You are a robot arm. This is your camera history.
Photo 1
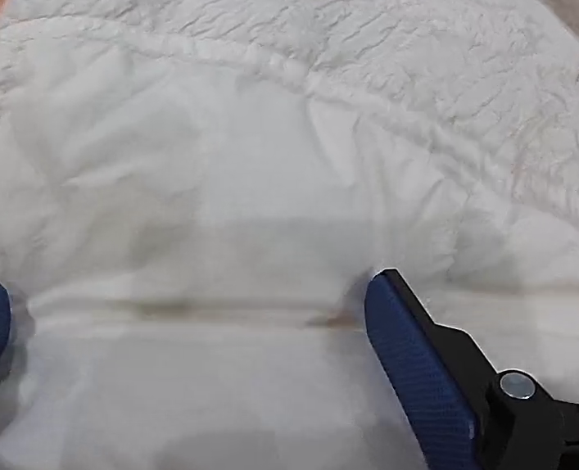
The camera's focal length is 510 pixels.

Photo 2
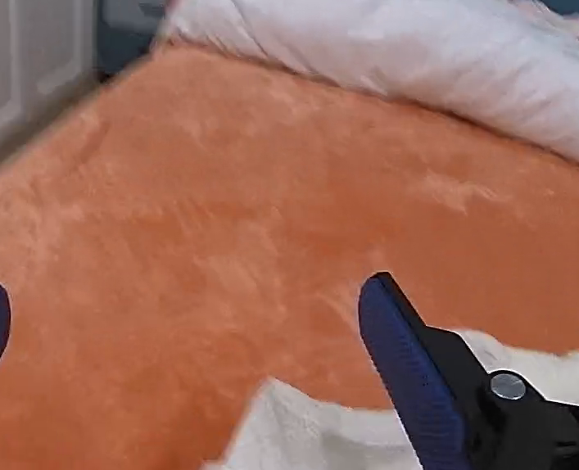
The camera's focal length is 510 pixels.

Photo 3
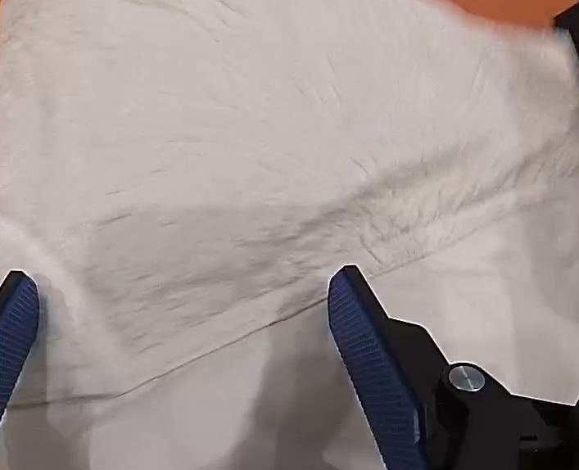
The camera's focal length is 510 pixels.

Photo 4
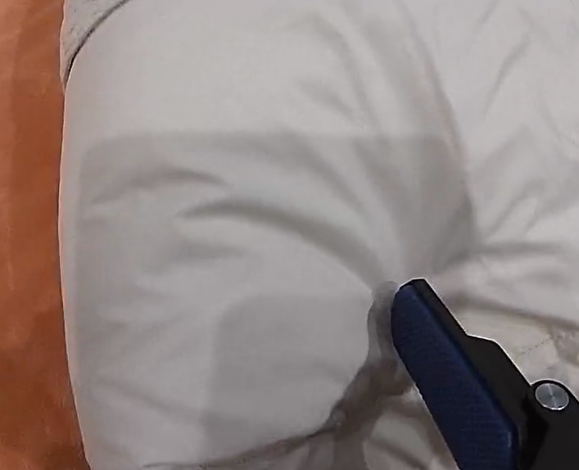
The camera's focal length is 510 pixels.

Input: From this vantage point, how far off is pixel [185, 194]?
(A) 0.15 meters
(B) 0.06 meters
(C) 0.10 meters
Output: C
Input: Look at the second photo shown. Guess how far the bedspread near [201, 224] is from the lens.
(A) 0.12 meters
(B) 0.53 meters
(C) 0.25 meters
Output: B
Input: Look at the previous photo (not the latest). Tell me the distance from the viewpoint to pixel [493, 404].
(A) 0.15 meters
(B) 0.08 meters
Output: B
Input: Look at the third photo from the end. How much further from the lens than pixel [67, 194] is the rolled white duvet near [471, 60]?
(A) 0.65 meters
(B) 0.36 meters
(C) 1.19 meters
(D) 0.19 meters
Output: B
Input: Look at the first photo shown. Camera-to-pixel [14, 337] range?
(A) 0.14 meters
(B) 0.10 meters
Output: B
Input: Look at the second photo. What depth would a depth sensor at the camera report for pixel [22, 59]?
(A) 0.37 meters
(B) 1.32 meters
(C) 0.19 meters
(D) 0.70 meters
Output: B
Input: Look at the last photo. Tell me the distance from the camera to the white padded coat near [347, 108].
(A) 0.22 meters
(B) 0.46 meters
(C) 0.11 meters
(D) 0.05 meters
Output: C
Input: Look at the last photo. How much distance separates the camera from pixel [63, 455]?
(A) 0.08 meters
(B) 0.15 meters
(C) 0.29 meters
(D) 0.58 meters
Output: B
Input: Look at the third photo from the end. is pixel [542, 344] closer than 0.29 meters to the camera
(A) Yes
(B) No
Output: B
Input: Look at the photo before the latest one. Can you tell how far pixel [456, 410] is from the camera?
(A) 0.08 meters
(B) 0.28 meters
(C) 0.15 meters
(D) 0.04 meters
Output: A
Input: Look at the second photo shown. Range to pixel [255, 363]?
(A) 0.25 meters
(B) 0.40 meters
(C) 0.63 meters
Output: B
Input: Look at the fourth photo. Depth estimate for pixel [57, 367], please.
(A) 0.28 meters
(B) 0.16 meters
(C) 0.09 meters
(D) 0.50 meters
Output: B
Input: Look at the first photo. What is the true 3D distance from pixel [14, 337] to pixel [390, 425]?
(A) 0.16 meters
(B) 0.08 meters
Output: B
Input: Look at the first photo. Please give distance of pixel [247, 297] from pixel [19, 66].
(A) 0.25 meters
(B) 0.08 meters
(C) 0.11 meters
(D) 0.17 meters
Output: B
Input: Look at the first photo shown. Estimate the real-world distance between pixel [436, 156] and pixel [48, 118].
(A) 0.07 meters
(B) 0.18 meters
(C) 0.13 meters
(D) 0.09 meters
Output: D
